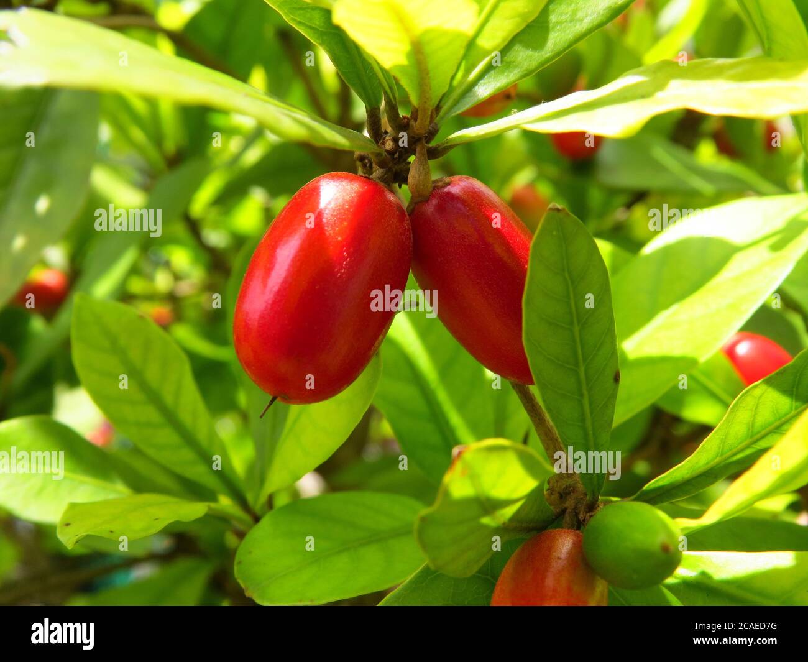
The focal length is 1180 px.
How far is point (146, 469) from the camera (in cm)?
17.1
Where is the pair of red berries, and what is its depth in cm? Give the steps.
Position in the image: (367, 262)
Edge pixels: (234, 317), (529, 245)
Size in the image = √((529 − 234)² + (317 − 245)²) = 304 px
Actual size ≈ 3.2 cm
Depth = focal length × actual size / size in the image = 1180 × 3.2 / 304 = 12.4 cm
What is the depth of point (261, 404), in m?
0.163
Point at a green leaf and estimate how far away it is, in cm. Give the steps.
Position in the image: (572, 334)
Edge pixels: (552, 205), (592, 498)
Size in the image = √((592 − 552)² + (498 − 205)²) = 296 px
Actual size ≈ 3.2 cm
Depth = focal length × actual size / size in the image = 1180 × 3.2 / 296 = 12.8 cm
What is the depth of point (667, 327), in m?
0.151
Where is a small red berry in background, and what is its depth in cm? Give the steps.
Position in the image: (550, 574)
Edge pixels: (497, 580), (594, 570)
Size in the image = √((594 − 497)² + (580 − 570)²) = 98 px
Actual size ≈ 1.0 cm
Depth = focal length × actual size / size in the image = 1180 × 1.0 / 98 = 12.0 cm
